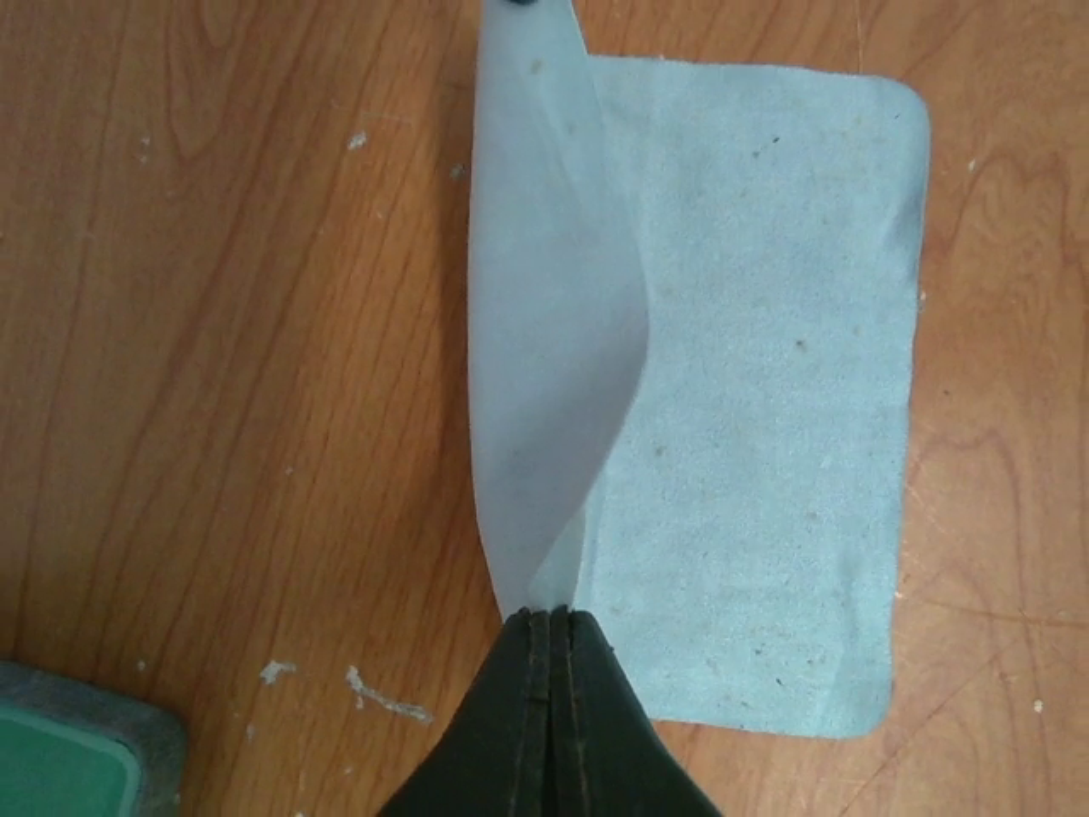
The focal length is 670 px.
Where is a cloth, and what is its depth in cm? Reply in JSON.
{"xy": [698, 234], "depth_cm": 14.2}
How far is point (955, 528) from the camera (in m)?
0.138
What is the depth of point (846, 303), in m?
0.140
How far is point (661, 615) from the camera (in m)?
0.139
